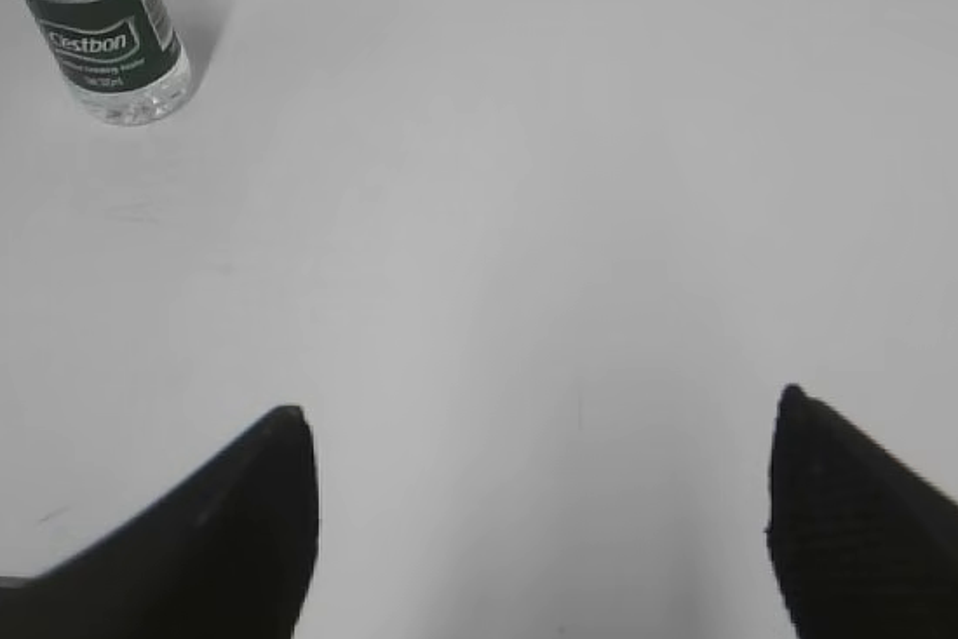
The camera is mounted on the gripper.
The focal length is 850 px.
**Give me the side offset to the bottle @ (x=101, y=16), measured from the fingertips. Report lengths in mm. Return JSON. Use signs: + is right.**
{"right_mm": -190}

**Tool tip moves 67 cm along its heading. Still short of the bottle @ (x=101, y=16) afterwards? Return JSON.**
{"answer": false}

